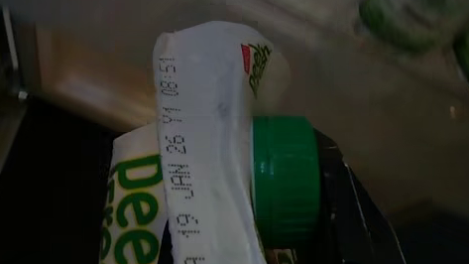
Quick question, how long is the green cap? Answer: 25mm
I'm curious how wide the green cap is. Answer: 12mm
